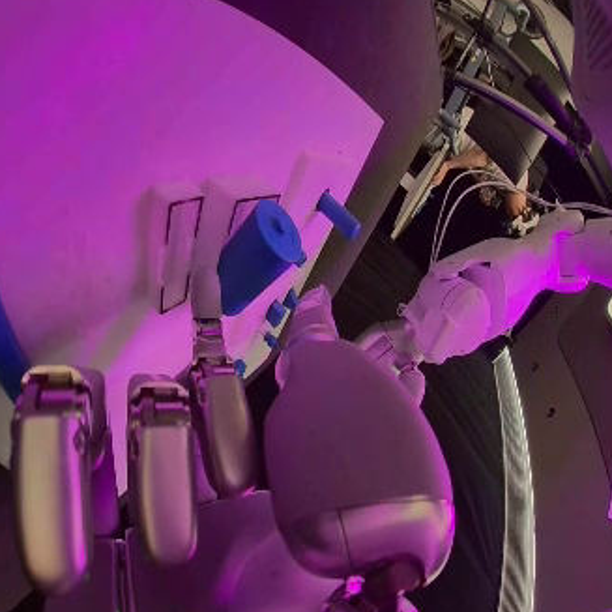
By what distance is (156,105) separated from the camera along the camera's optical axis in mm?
72

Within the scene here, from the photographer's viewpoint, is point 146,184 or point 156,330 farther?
point 156,330

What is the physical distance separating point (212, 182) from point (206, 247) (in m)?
0.027

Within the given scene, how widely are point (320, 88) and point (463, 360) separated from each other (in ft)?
7.947

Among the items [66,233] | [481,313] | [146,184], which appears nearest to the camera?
[66,233]

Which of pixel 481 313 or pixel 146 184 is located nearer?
pixel 146 184

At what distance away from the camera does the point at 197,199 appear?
10.0 centimetres

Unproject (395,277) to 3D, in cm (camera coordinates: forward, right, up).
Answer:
(205.1, 73.5, 19.2)

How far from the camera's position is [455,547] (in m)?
0.977

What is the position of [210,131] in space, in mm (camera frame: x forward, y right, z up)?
(101, -40, 64)

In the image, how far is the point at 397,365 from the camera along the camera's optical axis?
1.148 feet

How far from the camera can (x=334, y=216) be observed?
0.748 feet

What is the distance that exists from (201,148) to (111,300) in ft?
0.233

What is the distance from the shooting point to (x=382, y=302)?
5.734ft

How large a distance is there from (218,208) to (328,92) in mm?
113

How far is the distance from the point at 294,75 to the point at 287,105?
1.5cm

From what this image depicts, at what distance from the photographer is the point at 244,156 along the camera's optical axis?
12.8 centimetres

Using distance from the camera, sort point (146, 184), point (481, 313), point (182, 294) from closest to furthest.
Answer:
point (146, 184)
point (182, 294)
point (481, 313)

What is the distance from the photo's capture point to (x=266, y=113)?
0.124 meters

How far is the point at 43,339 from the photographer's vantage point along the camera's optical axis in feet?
0.224

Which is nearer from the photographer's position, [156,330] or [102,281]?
[102,281]

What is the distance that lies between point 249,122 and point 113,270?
0.088 metres

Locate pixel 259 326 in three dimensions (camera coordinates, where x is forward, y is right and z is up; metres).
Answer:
(0.313, -0.058, -0.020)
